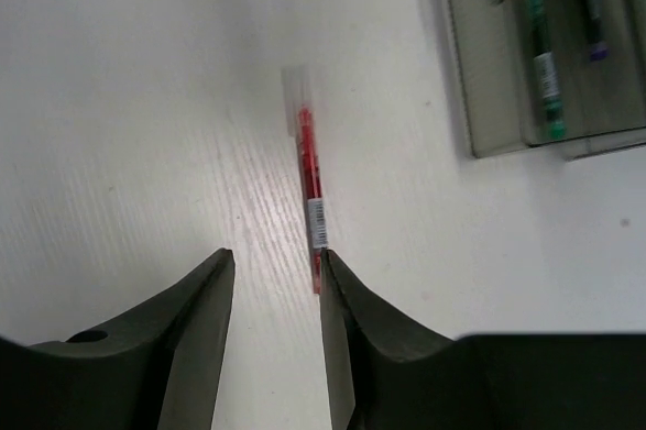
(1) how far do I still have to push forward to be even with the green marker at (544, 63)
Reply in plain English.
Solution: Along where the gripper points, the separation between its tips and the green marker at (544, 63) is 196mm.
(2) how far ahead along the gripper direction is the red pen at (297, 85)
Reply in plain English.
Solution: The forward offset of the red pen at (297, 85) from the gripper's fingertips along the gripper's axis is 148mm.
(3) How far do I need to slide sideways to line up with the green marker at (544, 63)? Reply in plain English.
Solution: To be in line with the green marker at (544, 63), the fingertips should slide 184mm right.
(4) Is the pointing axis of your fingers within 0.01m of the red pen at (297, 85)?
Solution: No.
